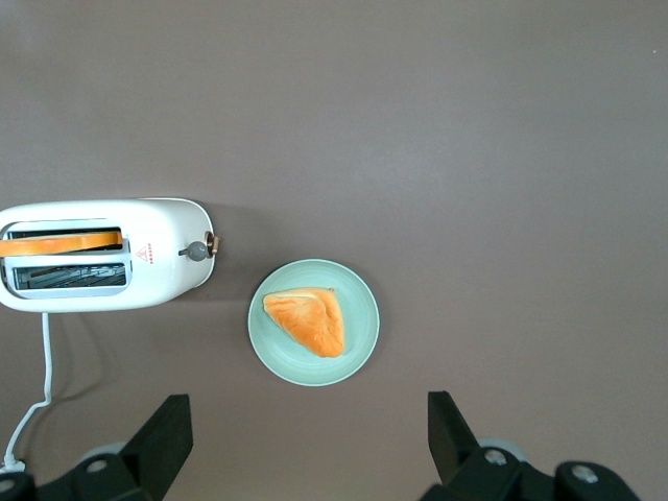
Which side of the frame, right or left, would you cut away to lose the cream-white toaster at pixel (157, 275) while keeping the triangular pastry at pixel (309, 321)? left
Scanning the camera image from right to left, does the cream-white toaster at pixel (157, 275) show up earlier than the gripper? no
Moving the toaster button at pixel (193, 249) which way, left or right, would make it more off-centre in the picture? left
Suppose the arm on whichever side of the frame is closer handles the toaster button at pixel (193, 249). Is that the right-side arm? no
